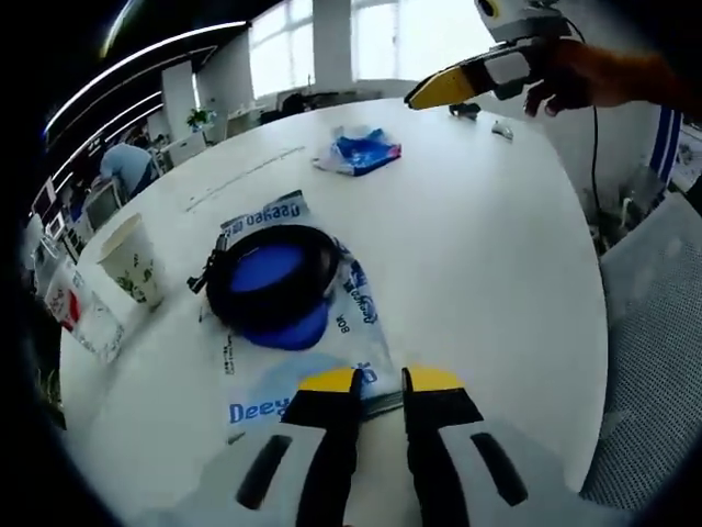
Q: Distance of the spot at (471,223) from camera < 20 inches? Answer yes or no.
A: yes
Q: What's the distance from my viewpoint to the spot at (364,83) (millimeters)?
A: about 2050 millimeters
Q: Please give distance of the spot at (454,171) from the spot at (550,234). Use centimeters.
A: about 17.8 centimeters
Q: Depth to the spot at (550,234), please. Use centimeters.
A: about 22.1 centimeters
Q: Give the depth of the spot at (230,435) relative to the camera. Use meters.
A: about 0.094 meters
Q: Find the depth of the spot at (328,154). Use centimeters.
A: about 39.0 centimeters
